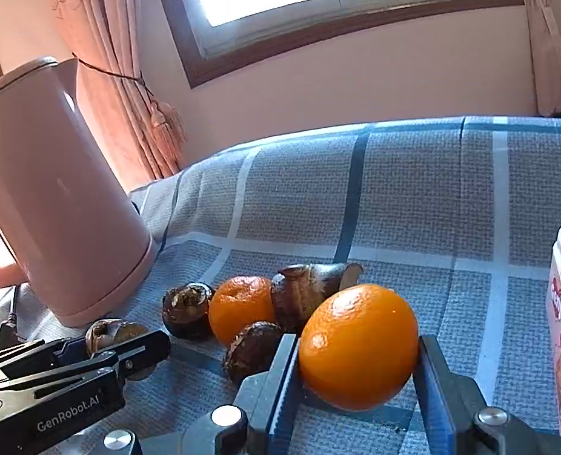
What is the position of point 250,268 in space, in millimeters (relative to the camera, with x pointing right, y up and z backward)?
(-23, -31, -284)

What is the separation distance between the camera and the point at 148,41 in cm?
90.1

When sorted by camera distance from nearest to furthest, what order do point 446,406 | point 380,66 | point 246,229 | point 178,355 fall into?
point 446,406
point 178,355
point 246,229
point 380,66

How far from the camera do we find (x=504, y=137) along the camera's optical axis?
212mm

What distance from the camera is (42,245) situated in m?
0.28

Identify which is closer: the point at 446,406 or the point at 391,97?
the point at 446,406

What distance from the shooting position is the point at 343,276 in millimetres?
192

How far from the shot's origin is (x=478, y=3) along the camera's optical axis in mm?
1362

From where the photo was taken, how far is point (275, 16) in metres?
1.10

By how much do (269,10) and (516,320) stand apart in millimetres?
1207

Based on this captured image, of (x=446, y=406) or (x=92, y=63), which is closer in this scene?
(x=446, y=406)

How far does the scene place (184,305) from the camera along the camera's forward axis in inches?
9.26

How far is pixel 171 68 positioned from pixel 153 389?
957mm

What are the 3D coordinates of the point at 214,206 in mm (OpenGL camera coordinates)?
(-62, 20, -344)

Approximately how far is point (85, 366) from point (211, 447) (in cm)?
12.4

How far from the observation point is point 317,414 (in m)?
0.16

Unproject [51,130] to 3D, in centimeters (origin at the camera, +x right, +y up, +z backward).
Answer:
(-20.0, 8.4, -26.9)

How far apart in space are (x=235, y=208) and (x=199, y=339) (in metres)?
0.13

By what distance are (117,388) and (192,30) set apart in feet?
3.41

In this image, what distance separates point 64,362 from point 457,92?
5.671 ft

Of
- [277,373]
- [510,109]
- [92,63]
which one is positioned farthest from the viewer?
[510,109]

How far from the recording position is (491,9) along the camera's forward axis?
1.41 m
